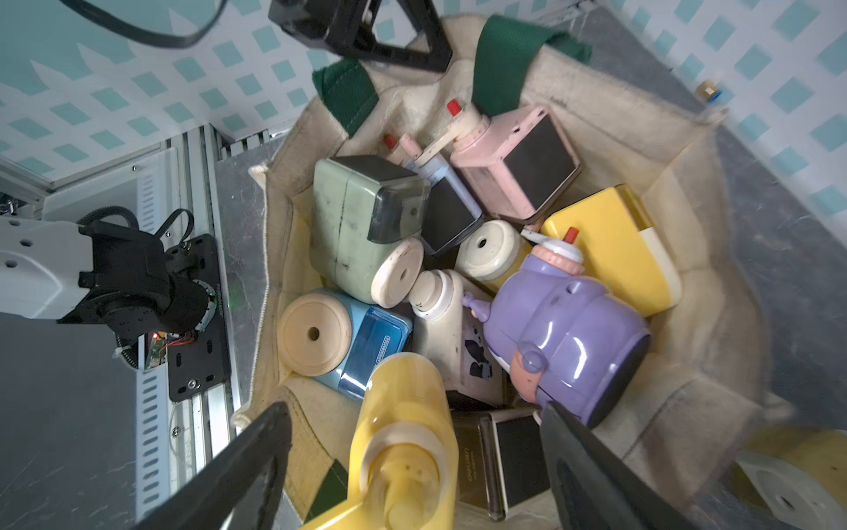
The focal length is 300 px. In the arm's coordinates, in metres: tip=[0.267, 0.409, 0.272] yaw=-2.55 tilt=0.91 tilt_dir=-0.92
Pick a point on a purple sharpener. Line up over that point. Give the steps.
Purple sharpener: at (564, 330)
Where the gripper would land: (423, 422)
Offset right in the image ≈ 0.070 m
Offset up in the image ≈ 0.038 m
Image right, in the arm's axes = (cos(yaw), sin(yaw)) = (cos(-2.55), sin(-2.55)) = (-0.830, -0.558)
Image up, in the arm's axes = (-sin(yaw), cos(yaw)) = (0.558, -0.830)
Move = offset right · image right + offset up · image up = 0.070 · (-0.830, -0.558) + 0.038 · (0.558, -0.830) = (-0.037, -0.071) m
Goal = tip + move = (0.267, 0.409) + (-0.037, -0.071) = (0.230, 0.338) m
Length of the move = √((-0.037)² + (-0.071)²) = 0.080 m
Already lined up (within 0.02 m)? 0.080 ≥ 0.02, so no
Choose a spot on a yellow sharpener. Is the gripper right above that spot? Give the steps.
Yellow sharpener: at (399, 449)
Where the gripper would land: (423, 422)
Offset right in the image ≈ -0.008 m
Offset up in the image ≈ -0.009 m
Image right, in the arm's axes = (cos(yaw), sin(yaw)) = (cos(-2.55), sin(-2.55)) = (-0.830, -0.558)
Image up, in the arm's axes = (-sin(yaw), cos(yaw)) = (0.558, -0.830)
Move = offset right · image right + offset up · image up = -0.008 · (-0.830, -0.558) + (-0.009) · (0.558, -0.830) = (0.002, 0.012) m
Goal = tip + move = (0.267, 0.409) + (0.002, 0.012) = (0.269, 0.421) m
Length of the move = √(0.002² + 0.012²) = 0.012 m
Lined up (within 0.02 m)? 0.012 < 0.02, so yes
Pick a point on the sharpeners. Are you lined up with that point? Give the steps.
Sharpeners: at (353, 229)
Where the gripper would land: (423, 422)
Offset right in the image ≈ -0.043 m
Offset up in the image ≈ 0.094 m
Image right, in the arm's axes = (cos(yaw), sin(yaw)) = (cos(-2.55), sin(-2.55)) = (-0.830, -0.558)
Image up, in the arm's axes = (-sin(yaw), cos(yaw)) = (0.558, -0.830)
Move = offset right · image right + offset up · image up = -0.043 · (-0.830, -0.558) + 0.094 · (0.558, -0.830) = (0.088, -0.054) m
Goal = tip + move = (0.267, 0.409) + (0.088, -0.054) = (0.355, 0.355) m
Length of the move = √(0.088² + (-0.054)²) = 0.103 m
Lined up (within 0.02 m)? 0.103 ≥ 0.02, so no
